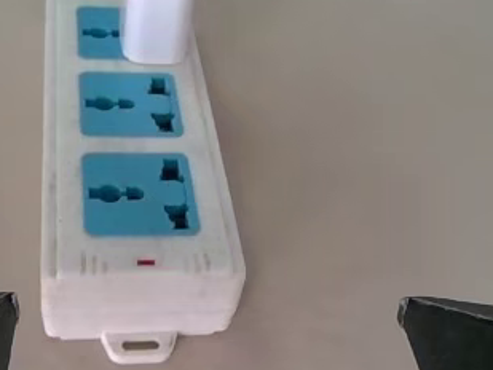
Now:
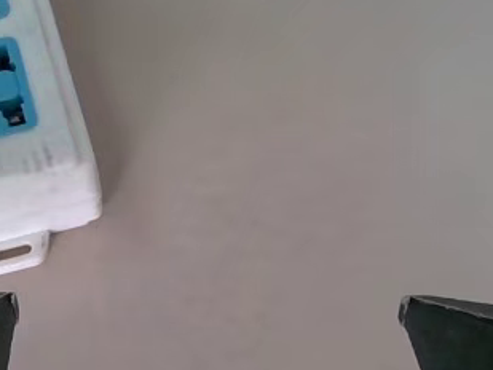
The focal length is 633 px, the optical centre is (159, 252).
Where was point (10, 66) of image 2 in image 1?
[179, 178]
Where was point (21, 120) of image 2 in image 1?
[185, 225]
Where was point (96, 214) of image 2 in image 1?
[224, 326]
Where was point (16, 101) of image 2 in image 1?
[182, 208]
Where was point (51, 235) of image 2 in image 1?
[178, 337]
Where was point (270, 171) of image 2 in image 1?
[384, 320]
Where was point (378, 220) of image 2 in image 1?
out of view
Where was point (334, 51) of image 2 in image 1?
[446, 225]
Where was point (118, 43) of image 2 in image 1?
[253, 181]
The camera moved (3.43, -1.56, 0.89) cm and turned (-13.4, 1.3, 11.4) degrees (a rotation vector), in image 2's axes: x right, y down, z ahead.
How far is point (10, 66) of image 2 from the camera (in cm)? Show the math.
Match in image 1: (179, 178)
Lens distortion: small
Without the rotation = (179, 178) rotated by (13.4, -1.3, -11.4) degrees = (134, 21)
Shift in x = 134 − 10 = 124 px
Pixels from centre = 134 − 159 = -25 px
Depth = (focal length × move right − pixels from centre × move ahead) / shift = (633 × 3.43 − (-25) × 0.89) / 124 = (2171.19 − (-22.25)) / 124 = 2193.44 / 124 = 17.7 cm
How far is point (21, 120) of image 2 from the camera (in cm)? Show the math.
Match in image 1: (185, 225)
Lens distortion: small
Without the rotation = (185, 225) rotated by (13.4, -1.3, -11.4) degrees = (150, 70)
Shift in x = 150 − 21 = 129 px
Pixels from centre = 150 − 159 = -9 px
Depth = (focal length × move right − pixels from centre × move ahead) / shift = (633 × 3.43 − (-9) × 0.89) / 129 = (2171.19 − (-8.01)) / 129 = 2179.2 / 129 = 16.9 cm
